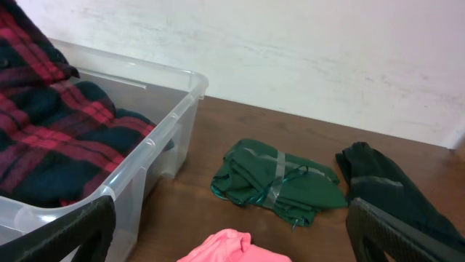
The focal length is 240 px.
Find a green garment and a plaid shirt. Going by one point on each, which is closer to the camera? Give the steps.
Green garment: pixel (306, 181), depth ≈ 32.0 cm
Plaid shirt: pixel (70, 137), depth ≈ 23.6 cm
Compare the depths: 23.6 < 32.0
Answer: plaid shirt
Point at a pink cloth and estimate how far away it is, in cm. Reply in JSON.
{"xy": [227, 247], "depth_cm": 23.2}
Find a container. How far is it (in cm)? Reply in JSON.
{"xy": [154, 89], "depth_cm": 35.9}
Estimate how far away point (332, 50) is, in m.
0.537
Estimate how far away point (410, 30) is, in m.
0.502
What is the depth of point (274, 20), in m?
0.521
